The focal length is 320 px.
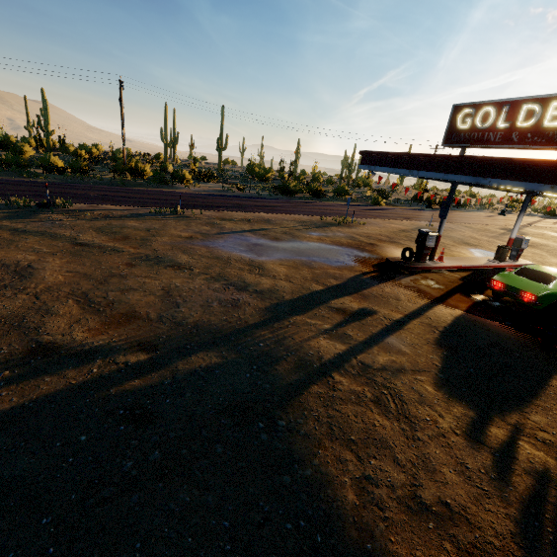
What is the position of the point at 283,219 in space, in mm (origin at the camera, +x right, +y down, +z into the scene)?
(390, -3960, 21636)

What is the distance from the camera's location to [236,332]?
7538mm

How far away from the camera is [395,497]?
13.4 ft

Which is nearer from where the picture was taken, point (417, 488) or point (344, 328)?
point (417, 488)

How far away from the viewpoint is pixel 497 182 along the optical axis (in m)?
9.41

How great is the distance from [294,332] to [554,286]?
31.3 feet

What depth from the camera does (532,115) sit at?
33.8 feet

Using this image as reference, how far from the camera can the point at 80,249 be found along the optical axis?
1175 cm

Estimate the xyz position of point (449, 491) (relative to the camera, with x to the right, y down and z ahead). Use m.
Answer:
(2.36, 2.93, 4.17)

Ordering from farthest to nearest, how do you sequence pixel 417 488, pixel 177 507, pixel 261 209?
pixel 261 209 → pixel 417 488 → pixel 177 507

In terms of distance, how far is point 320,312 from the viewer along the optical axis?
9054 mm

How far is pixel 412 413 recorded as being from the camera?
5.58 m

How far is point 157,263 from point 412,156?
1029 centimetres

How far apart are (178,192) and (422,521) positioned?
1107 inches

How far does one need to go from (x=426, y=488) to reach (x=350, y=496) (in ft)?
3.62

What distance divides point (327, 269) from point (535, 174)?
7138 millimetres

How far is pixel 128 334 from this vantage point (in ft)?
23.2

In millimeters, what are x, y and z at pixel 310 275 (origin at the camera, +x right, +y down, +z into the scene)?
(1237, -116, 12061)

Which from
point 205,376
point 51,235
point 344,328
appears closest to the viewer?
point 205,376

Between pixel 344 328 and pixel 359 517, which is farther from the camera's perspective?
pixel 344 328

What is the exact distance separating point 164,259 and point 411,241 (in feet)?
52.2

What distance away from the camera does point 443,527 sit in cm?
373

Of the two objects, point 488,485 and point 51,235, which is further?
point 51,235
